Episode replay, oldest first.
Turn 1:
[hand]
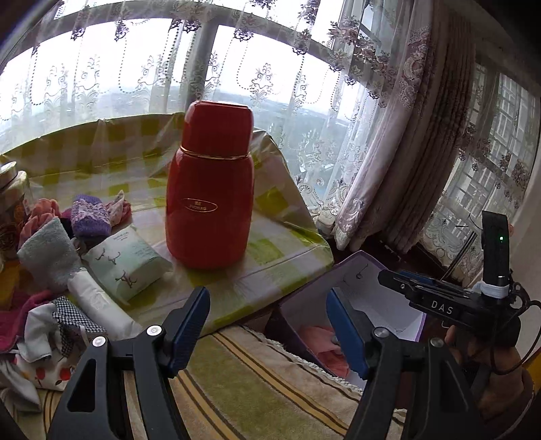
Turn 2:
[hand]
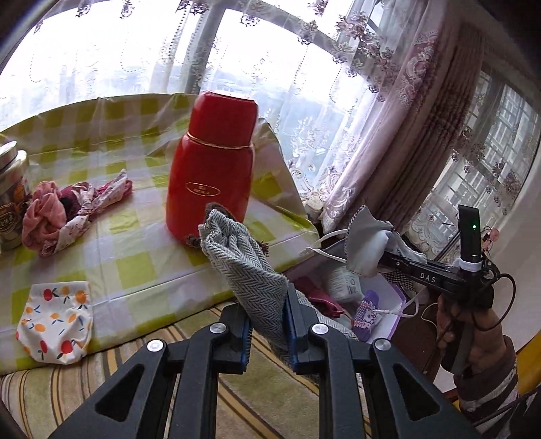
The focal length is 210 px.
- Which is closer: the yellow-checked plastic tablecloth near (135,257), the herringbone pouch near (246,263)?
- The herringbone pouch.
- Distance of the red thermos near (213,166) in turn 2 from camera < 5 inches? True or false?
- False.
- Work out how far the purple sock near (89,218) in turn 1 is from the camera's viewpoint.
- 9.6 inches.
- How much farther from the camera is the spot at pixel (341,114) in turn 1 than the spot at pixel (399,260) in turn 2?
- 25.7 inches.
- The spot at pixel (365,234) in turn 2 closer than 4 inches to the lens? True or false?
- False.
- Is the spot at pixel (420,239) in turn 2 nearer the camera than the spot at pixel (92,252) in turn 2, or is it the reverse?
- The spot at pixel (92,252) in turn 2.
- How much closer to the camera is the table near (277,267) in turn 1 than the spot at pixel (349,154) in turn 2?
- 33.4 inches.
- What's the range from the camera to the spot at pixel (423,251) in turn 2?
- 62.8 inches.
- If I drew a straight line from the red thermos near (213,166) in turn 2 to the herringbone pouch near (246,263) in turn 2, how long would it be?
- 7.4 inches.
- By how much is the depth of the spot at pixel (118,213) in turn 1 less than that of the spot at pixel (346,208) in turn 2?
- 36.1 inches.
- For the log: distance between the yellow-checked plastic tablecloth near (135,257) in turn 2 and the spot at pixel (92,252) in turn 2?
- 3.1 inches.
